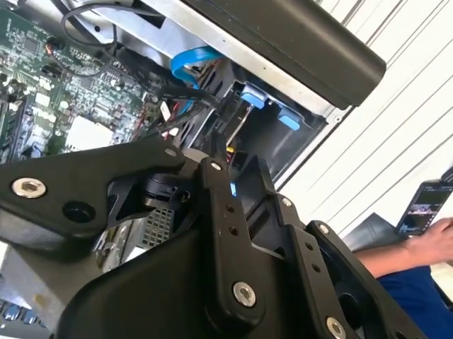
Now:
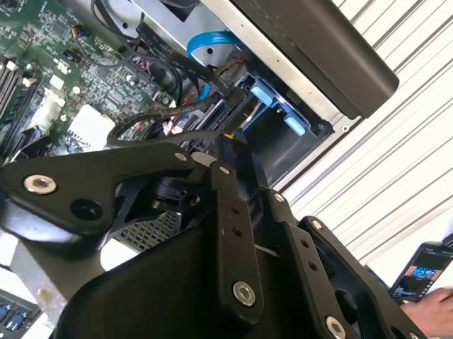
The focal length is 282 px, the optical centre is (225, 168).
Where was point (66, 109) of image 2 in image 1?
[58, 124]
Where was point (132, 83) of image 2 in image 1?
[118, 88]
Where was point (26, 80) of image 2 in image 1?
[12, 105]
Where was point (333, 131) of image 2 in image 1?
[326, 123]
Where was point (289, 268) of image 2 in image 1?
on the gripper
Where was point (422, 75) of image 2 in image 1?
[409, 27]
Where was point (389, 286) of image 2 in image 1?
[394, 225]
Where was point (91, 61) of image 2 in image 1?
[72, 72]
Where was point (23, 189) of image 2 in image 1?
on the gripper
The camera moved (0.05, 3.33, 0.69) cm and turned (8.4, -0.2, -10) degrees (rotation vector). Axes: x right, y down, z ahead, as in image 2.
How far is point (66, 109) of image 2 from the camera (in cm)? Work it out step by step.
Same point in image 1: (58, 124)
Lens distortion: small
Without the rotation = (58, 124) rotated by (-8.4, 0.2, 10) degrees = (69, 138)
Disparity in y = 138 - 109 = 29 px
Pixels from centre = 138 - 168 = -30 px
Depth = (focal length · move down - pixels from centre · move ahead) / disparity = (282 · 3.33 - (-30) · 0.69) / 29 = (939.06 - (-20.7)) / 29 = 959.76 / 29 = 33.1 cm
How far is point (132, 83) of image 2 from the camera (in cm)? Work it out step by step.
Same point in image 1: (118, 88)
Lens distortion: small
Without the rotation = (118, 88) rotated by (-8.4, 0.2, 10) degrees = (134, 115)
Disparity in y = 115 - 83 = 32 px
Pixels from centre = 115 - 168 = -53 px
Depth = (focal length · move down - pixels from centre · move ahead) / disparity = (282 · 3.33 - (-53) · 0.69) / 32 = (939.06 - (-36.57)) / 32 = 975.63 / 32 = 30.5 cm
